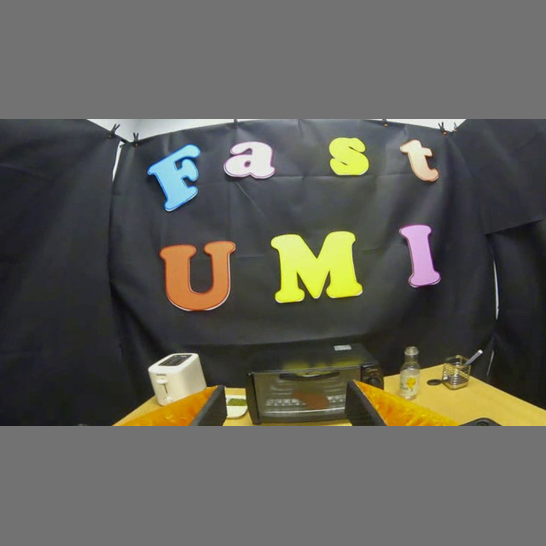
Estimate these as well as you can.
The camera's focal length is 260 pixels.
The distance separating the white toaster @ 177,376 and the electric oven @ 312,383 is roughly 38.7 centimeters.
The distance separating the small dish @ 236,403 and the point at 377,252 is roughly 79.8 centimeters.
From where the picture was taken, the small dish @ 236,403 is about 69.4 centimeters away.
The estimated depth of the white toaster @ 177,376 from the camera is 64.4 centimeters.
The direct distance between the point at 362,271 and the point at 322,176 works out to 49.0 centimeters.
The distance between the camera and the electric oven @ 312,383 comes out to 53.8 centimeters.
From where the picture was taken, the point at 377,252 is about 93.0 centimeters away.
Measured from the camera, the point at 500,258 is 80.2 centimeters away.
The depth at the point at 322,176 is 101.1 centimeters.
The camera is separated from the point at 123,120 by 117.3 centimeters.
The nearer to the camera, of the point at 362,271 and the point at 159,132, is the point at 362,271.
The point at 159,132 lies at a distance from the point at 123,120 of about 38.6 centimeters.
